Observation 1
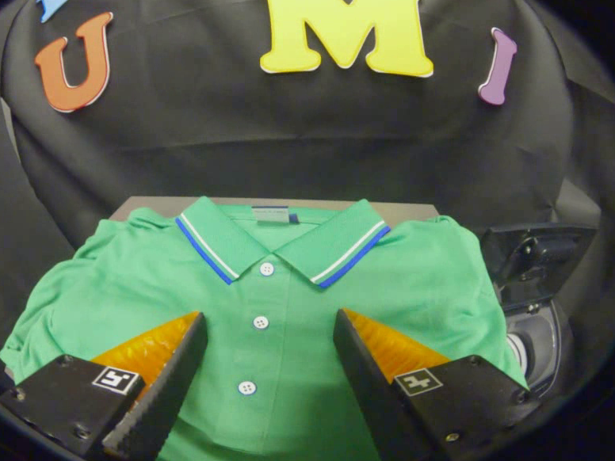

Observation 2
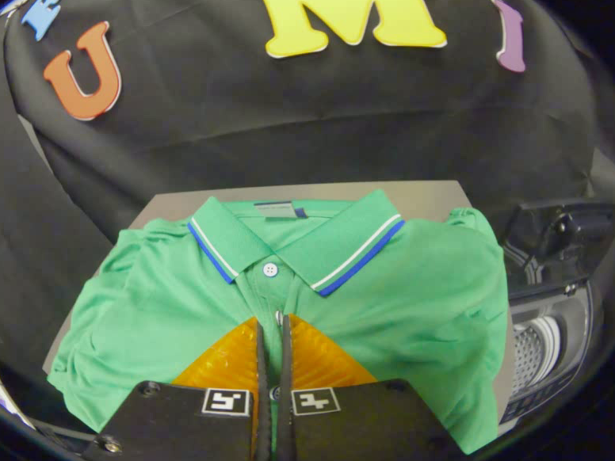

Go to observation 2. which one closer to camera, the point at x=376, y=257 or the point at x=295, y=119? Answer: the point at x=376, y=257
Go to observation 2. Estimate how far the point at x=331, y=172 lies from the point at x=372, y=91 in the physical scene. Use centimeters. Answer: 25 cm
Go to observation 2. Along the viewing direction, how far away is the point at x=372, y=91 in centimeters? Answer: 44 cm
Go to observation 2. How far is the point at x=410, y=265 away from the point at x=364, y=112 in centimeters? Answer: 45 cm
